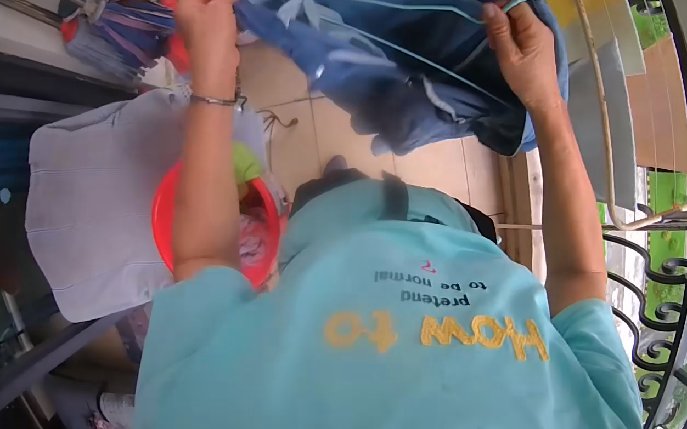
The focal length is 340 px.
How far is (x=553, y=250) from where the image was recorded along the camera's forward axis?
1.035 ft

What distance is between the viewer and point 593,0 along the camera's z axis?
0.322 meters

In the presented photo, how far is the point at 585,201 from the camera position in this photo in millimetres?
302

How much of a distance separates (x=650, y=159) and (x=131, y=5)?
4.085ft

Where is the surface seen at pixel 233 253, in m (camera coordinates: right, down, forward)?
(-0.125, 0.045, 0.368)

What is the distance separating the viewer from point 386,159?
4.720ft

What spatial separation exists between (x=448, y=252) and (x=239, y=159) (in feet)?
1.640

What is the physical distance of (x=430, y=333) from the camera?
7.98 inches

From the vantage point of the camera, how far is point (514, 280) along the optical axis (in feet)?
0.868

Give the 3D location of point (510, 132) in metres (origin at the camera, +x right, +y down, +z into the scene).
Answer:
(0.235, -0.115, 0.427)

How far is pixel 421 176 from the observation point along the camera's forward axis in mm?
1416

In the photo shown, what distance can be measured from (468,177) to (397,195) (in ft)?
3.632

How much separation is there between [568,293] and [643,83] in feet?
1.154

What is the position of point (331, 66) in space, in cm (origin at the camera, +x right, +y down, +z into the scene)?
(-1.5, -16.3, 34.7)

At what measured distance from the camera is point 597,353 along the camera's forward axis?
200 millimetres

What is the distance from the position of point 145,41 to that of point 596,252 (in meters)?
1.167

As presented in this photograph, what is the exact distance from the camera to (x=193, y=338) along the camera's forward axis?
0.217 meters
